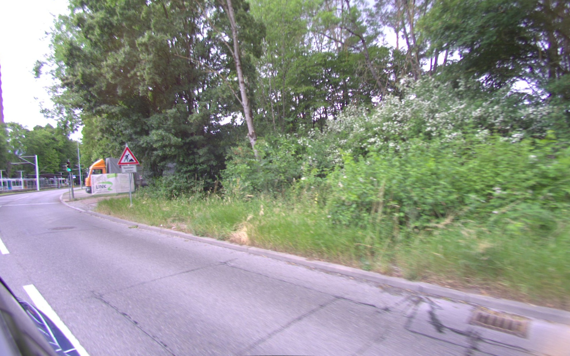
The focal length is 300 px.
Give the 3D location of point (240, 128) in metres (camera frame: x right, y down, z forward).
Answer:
(-1.74, -2.05, 12.97)

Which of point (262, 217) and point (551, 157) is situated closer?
point (551, 157)

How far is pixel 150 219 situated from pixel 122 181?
18225mm

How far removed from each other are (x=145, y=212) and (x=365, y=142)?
8.76m

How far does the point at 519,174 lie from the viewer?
14.9 feet

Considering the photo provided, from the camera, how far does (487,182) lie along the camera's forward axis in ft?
16.0

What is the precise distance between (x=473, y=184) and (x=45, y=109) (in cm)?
2815

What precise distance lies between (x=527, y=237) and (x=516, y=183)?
96 cm

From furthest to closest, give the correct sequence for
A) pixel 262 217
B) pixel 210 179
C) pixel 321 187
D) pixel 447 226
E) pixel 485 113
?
pixel 210 179 → pixel 485 113 → pixel 321 187 → pixel 262 217 → pixel 447 226

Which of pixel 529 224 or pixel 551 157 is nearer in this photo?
pixel 529 224

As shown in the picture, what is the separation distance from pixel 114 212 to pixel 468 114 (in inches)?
540

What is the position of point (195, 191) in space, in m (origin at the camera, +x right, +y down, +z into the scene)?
(-4.02, 0.67, 14.07)

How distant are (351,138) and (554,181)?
7709 millimetres

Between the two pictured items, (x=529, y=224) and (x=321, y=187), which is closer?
(x=529, y=224)

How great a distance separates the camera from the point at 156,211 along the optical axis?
10594mm

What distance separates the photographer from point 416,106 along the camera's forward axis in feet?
34.6

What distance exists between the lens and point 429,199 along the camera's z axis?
480 cm

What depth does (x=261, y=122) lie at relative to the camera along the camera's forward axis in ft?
73.3

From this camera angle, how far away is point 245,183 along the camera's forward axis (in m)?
9.09

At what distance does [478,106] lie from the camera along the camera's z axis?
30.6ft

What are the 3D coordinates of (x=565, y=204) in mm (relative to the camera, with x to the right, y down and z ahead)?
(4143, 389, 4310)

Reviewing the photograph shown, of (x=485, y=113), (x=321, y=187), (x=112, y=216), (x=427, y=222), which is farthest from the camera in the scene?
(x=112, y=216)

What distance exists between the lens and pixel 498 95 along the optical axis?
30.0ft
